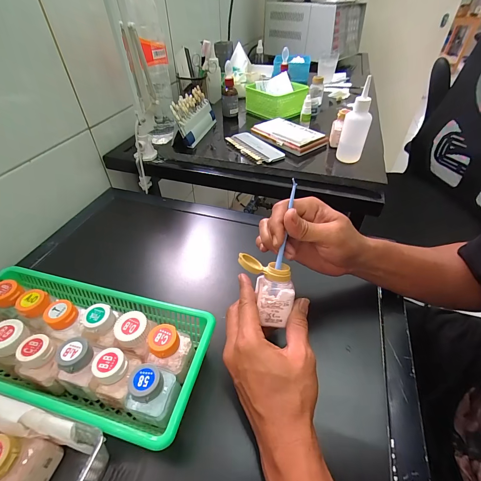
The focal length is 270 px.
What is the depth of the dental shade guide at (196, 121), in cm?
63.2
